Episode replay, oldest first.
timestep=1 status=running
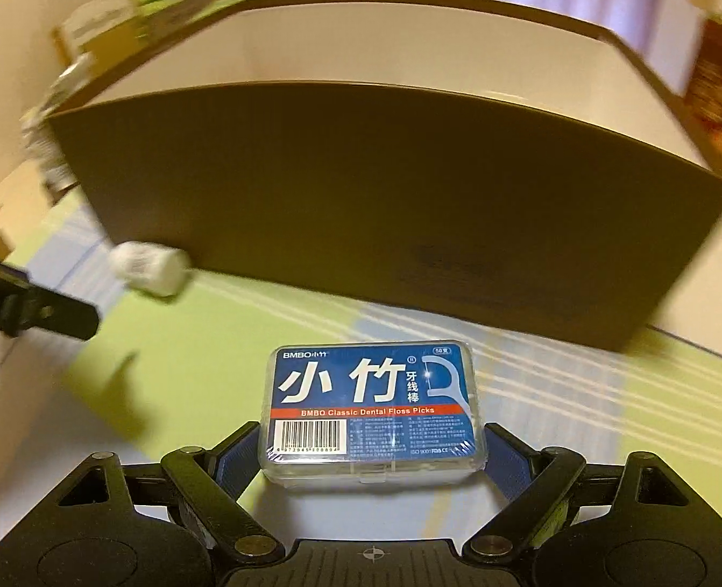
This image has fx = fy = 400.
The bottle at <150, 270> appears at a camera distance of 20 centimeters.
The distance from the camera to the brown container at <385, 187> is 15 centimeters.
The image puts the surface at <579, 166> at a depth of 12 centimeters.
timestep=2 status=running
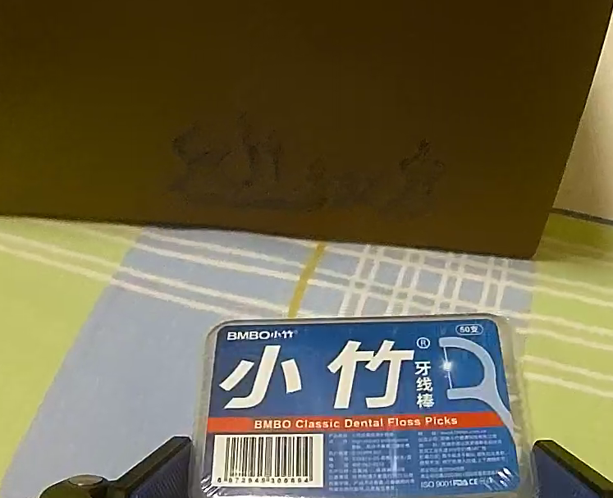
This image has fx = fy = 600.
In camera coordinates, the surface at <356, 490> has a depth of 12 centimeters.
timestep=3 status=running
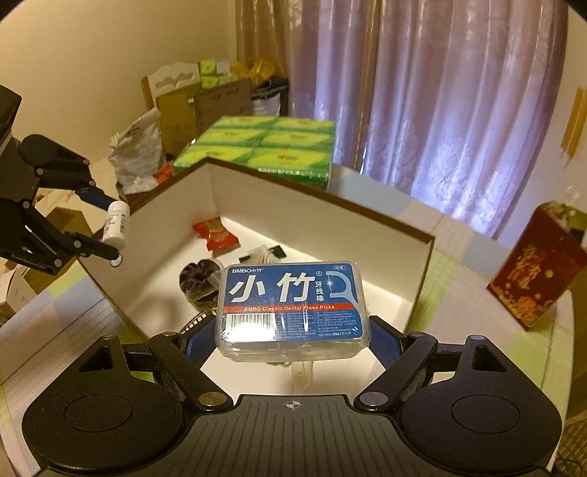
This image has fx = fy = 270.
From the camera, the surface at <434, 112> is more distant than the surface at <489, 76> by 31 centimeters.
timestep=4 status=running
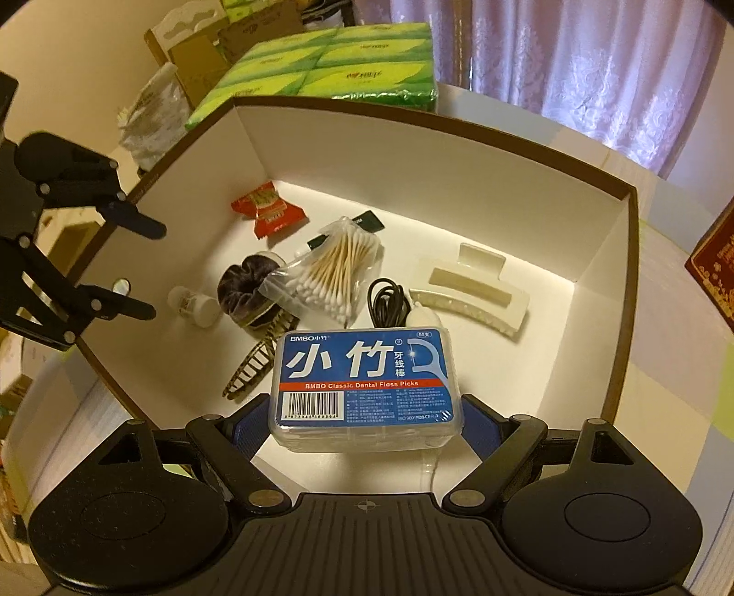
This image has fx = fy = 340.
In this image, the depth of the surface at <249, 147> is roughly 31 centimeters.
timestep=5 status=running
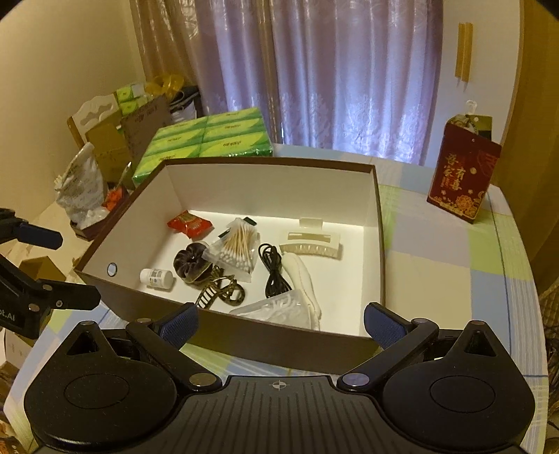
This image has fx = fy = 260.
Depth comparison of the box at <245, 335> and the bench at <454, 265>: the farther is the bench.
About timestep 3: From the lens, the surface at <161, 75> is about 106 centimeters away.
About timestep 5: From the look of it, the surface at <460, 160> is 34 centimeters from the camera.
